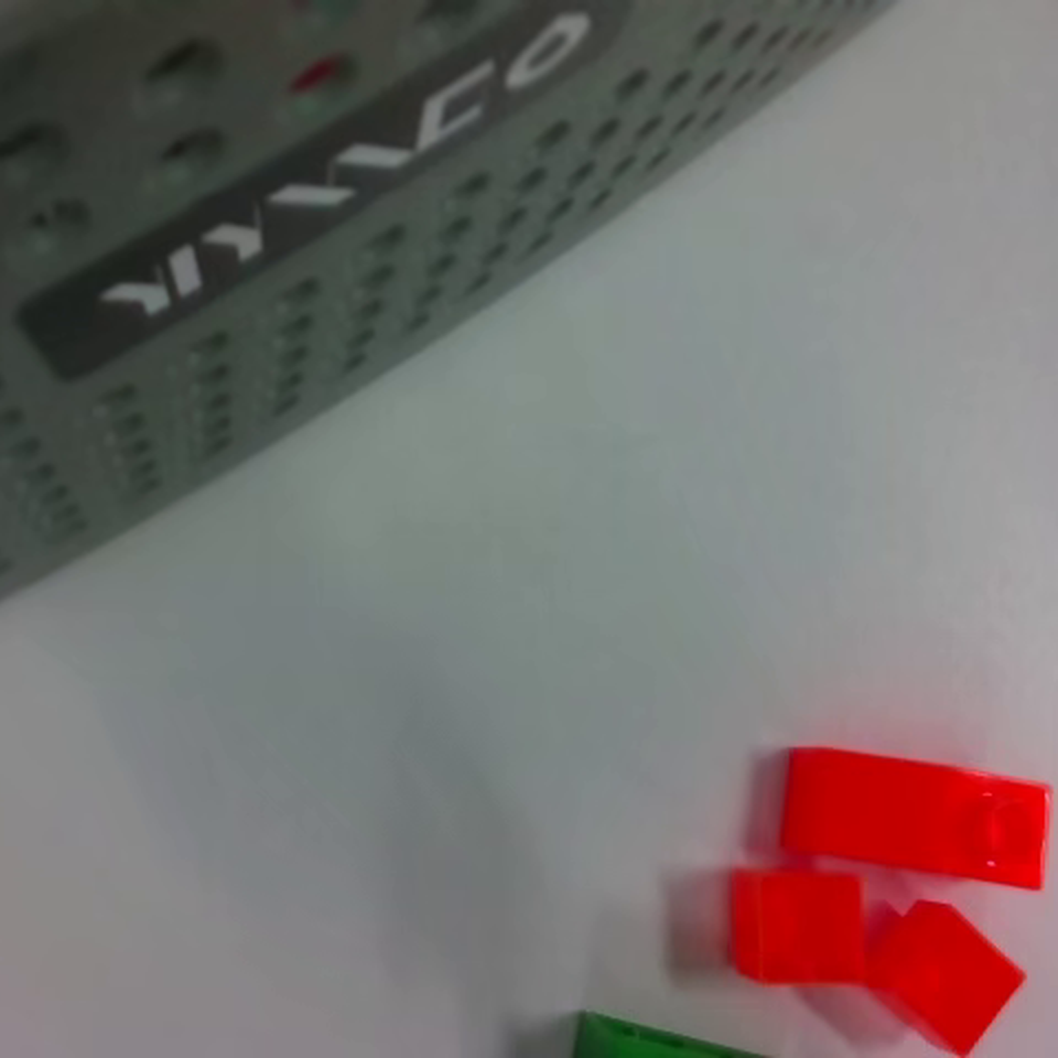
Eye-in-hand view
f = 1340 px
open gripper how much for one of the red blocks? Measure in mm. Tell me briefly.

Around 15 mm, I'd say.

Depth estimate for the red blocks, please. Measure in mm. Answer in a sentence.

The depth is 195 mm.

